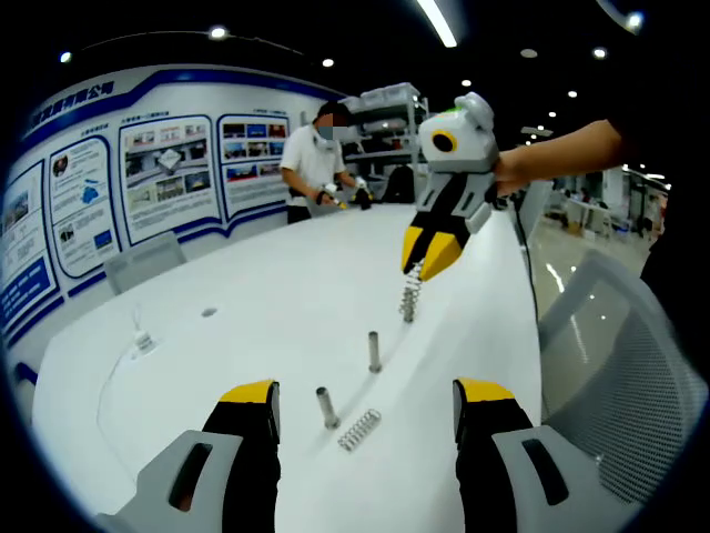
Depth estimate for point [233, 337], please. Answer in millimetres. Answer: about 354 millimetres
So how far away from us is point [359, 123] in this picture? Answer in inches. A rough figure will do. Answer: about 109 inches
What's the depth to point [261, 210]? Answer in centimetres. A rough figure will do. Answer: about 234 centimetres
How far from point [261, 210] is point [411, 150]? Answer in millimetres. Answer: about 1673 millimetres
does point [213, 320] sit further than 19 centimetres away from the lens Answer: yes
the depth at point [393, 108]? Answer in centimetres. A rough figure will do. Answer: about 210 centimetres
